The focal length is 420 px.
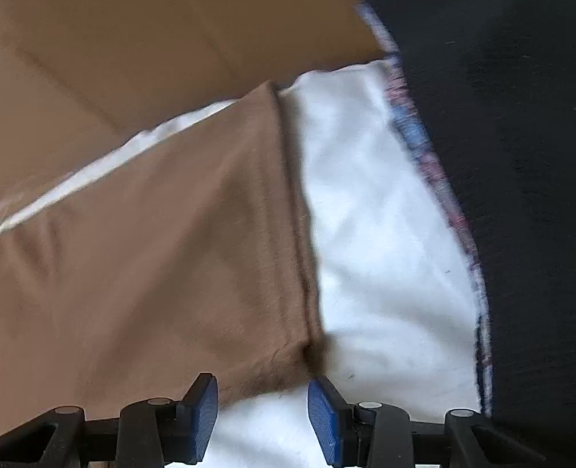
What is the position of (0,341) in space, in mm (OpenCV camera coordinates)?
(-217, 75, 259)

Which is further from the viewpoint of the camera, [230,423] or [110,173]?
[110,173]

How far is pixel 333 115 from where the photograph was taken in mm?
241

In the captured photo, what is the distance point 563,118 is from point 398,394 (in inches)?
4.95

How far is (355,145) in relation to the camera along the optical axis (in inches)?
8.99

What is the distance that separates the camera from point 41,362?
233 mm

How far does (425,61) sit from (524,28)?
38 millimetres

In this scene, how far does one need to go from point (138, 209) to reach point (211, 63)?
116 millimetres

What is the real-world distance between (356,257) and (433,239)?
0.038 meters

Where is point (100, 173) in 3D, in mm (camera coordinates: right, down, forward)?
(-147, -51, 311)

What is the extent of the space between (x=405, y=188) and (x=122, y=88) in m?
0.219

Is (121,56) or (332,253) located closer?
(332,253)

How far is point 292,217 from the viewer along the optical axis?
220mm

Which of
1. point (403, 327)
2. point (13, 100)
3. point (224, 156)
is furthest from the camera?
point (13, 100)

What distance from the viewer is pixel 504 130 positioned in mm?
106

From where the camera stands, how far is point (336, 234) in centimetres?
21.3

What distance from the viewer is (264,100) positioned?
0.824ft

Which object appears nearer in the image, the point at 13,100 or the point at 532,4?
the point at 532,4

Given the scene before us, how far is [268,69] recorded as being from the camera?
11.48 inches

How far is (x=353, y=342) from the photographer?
184mm

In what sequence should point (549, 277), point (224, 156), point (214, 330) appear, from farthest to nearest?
1. point (224, 156)
2. point (214, 330)
3. point (549, 277)

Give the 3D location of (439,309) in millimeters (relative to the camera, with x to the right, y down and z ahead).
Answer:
(67, 32, 178)

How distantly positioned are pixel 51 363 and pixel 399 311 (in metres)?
0.210
